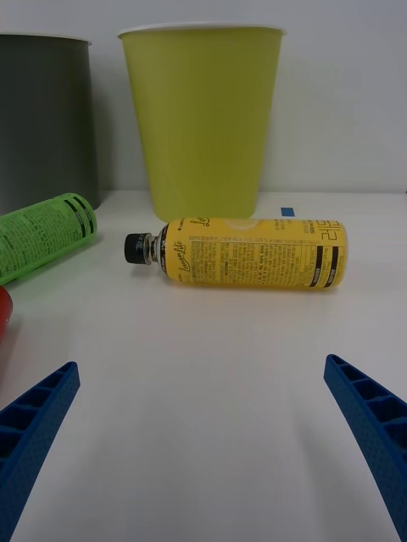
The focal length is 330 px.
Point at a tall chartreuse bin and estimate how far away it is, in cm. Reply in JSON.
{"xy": [203, 112], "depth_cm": 37.9}
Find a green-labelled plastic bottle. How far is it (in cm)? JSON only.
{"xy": [25, 240], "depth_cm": 33.3}
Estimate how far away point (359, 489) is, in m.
0.169
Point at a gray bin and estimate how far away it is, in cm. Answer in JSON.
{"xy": [47, 134], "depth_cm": 43.1}
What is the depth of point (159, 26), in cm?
33.0
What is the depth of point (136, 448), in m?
0.190
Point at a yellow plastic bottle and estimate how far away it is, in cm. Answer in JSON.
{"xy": [283, 252], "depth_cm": 29.2}
